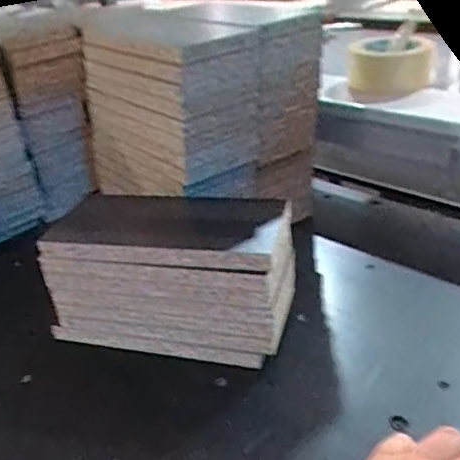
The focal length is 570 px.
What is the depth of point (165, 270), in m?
0.44
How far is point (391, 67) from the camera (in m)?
0.73
